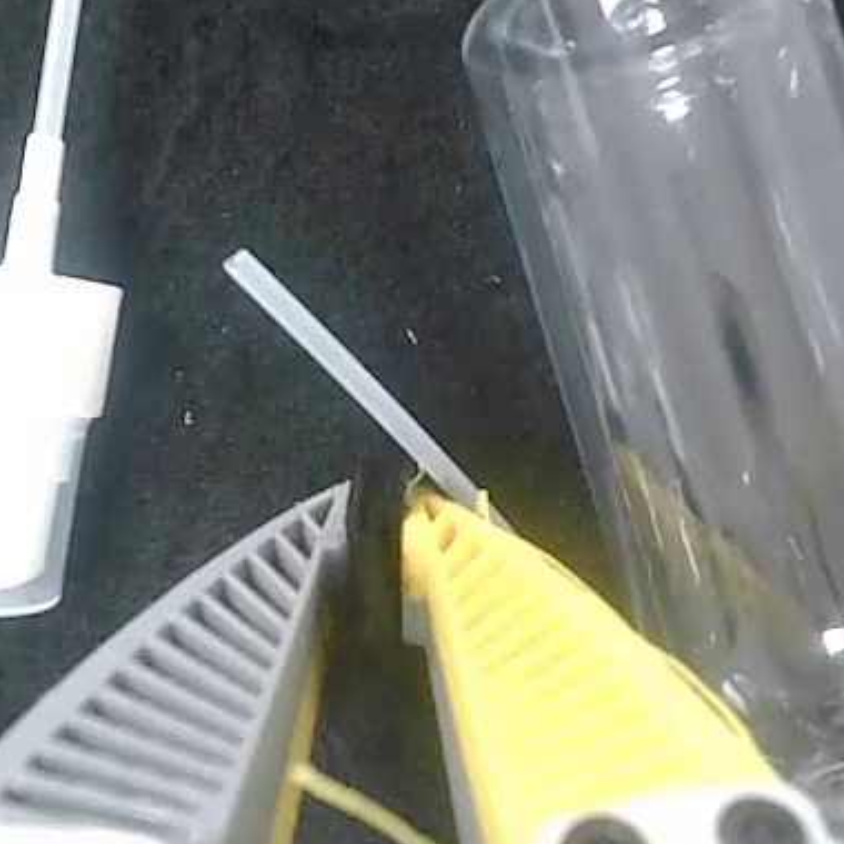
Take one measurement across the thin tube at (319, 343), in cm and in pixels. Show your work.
Real span ≈ 5.0 cm
Opposite edges: (230, 255), (479, 503)
Span in the image = √((479 - 230)² + (503 - 255)²) = 351 px
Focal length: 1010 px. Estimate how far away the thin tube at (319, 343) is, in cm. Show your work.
Depth = focal length · real span / span in the image = 1010 · 5.0 / 351 = 14.4 cm
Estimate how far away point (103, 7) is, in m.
0.151
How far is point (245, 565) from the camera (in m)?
0.111
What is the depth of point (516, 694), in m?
0.094
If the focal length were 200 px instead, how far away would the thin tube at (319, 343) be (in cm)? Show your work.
Depth = focal length · real span / span in the image = 200 · 5.0 / 351 = 2.8 cm
